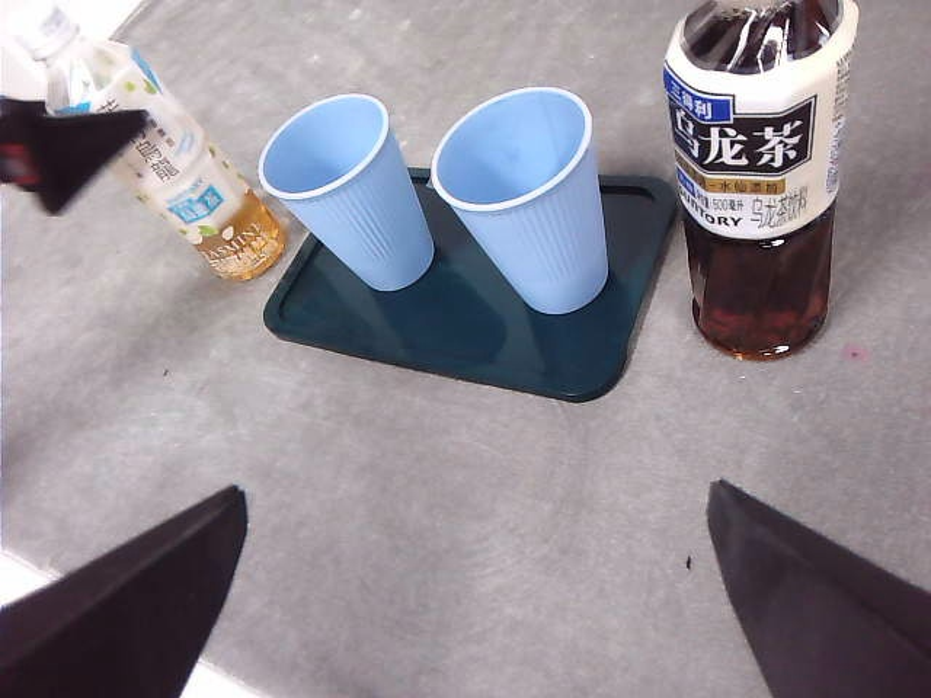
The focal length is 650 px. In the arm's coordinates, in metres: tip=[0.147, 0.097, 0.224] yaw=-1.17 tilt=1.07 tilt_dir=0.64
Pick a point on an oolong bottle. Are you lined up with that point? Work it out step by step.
Oolong bottle: at (757, 175)
Where the gripper would land, going straight down: (667, 693)
Error right in the image: about 0.078 m
Error up in the image: about 0.140 m
Image right, in the arm's axes = (cos(yaw), sin(yaw)) = (cos(-1.17), sin(-1.17)) = (0.390, -0.921)
Image up, in the arm's axes = (-sin(yaw), cos(yaw)) = (0.921, 0.390)
Move = error right * image right + error up * image up = 0.078 * (0.390, -0.921) + 0.140 * (0.921, 0.390) = (0.159, -0.017) m
Target = tip + move = (0.147, 0.097) + (0.159, -0.017) = (0.306, 0.080) m
Distance to move = sqrt(0.159^2 + (-0.017)^2) = 0.160 m
Lined up (within 0.02 m)? 0.160 >= 0.02, so no
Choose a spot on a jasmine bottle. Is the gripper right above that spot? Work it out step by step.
Jasmine bottle: at (191, 175)
Where the gripper would land, going straight down: (667, 693)
Error right in the image: about -0.238 m
Error up in the image: about 0.301 m
Image right, in the arm's axes = (cos(yaw), sin(yaw)) = (cos(-1.17), sin(-1.17)) = (0.390, -0.921)
Image up, in the arm's axes = (-sin(yaw), cos(yaw)) = (0.921, 0.390)
Move = error right * image right + error up * image up = -0.238 * (0.390, -0.921) + 0.301 * (0.921, 0.390) = (0.184, 0.337) m
Target = tip + move = (0.147, 0.097) + (0.184, 0.337) = (0.331, 0.434) m
Distance to move = sqrt(0.184^2 + 0.337^2) = 0.384 m
Lined up (within 0.02 m)? 0.384 >= 0.02, so no
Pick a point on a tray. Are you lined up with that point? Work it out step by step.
Tray: at (466, 327)
Where the gripper would land, going straight down: (667, 693)
Error right in the image: about -0.086 m
Error up in the image: about 0.207 m
Image right, in the arm's axes = (cos(yaw), sin(yaw)) = (cos(-1.17), sin(-1.17)) = (0.390, -0.921)
Image up, in the arm's axes = (-sin(yaw), cos(yaw)) = (0.921, 0.390)
Move = error right * image right + error up * image up = -0.086 * (0.390, -0.921) + 0.207 * (0.921, 0.390) = (0.157, 0.160) m
Target = tip + move = (0.147, 0.097) + (0.157, 0.160) = (0.304, 0.257) m
Distance to move = sqrt(0.157^2 + 0.160^2) = 0.224 m
Lined up (within 0.02 m)? 0.224 >= 0.02, so no
